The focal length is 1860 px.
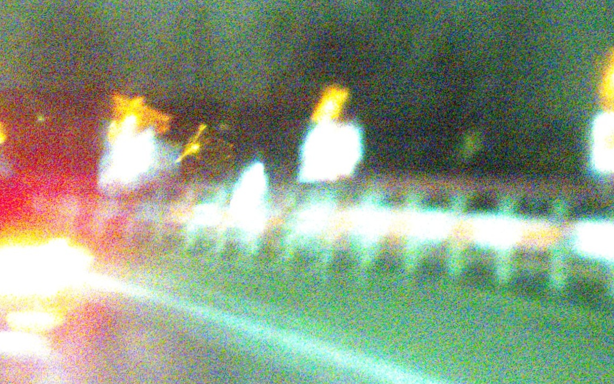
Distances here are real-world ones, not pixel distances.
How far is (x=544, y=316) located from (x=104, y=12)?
52.6 ft

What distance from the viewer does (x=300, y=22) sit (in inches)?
998

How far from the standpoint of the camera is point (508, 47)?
17.9m

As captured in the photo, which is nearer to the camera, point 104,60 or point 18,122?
point 104,60

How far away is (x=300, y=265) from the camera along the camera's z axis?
25.4 m

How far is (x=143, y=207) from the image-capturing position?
32.6 metres

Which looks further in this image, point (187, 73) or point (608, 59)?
point (187, 73)

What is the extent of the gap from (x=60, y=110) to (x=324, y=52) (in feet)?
28.0

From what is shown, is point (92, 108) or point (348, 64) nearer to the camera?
point (348, 64)

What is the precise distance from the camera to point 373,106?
25.3 m

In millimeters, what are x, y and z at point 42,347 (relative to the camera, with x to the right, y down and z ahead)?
(-1526, 890, 10728)

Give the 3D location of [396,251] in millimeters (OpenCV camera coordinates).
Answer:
(1076, 717, 22550)

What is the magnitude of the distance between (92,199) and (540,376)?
19.4 metres

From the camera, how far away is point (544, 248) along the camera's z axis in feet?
61.2

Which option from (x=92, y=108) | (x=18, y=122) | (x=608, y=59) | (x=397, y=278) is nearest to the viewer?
(x=608, y=59)

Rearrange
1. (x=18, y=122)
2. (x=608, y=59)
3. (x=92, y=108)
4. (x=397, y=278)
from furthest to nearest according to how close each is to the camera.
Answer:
(x=18, y=122), (x=92, y=108), (x=397, y=278), (x=608, y=59)

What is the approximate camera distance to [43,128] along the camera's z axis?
39.7 metres

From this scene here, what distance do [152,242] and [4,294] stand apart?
21990 millimetres

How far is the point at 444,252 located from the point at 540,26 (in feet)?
13.7

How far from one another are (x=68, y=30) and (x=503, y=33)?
15.5 metres

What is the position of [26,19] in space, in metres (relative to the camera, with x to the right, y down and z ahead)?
(-4.91, -3.00, 32.54)

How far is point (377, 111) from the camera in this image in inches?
1000

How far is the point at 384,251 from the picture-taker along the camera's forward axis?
2289cm
